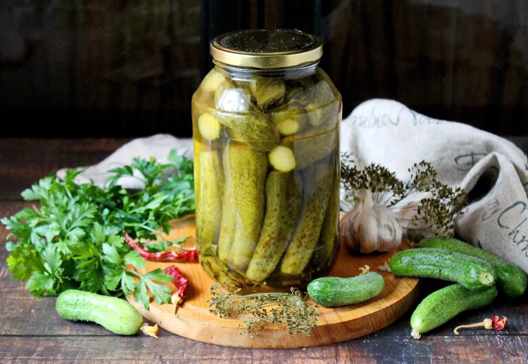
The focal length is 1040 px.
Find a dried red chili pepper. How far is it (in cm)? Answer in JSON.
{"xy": [163, 254], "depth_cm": 86.0}
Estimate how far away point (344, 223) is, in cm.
87.4
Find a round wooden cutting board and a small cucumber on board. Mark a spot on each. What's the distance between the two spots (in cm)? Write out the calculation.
Round wooden cutting board: pixel (278, 336), depth ≈ 76.7 cm
Small cucumber on board: pixel (444, 267), depth ≈ 81.0 cm
Offset in the image plane ≈ 13.8 cm
Depth offset = 81.0 − 76.7 = 4.3 cm
Total distance = √(offset in the image plane² + depth offset²) = √(13.8² + 4.3²) = 14.5 cm
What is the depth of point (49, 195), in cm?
89.8
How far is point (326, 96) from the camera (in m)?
0.78
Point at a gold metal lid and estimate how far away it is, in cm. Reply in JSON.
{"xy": [266, 48], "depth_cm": 75.7}
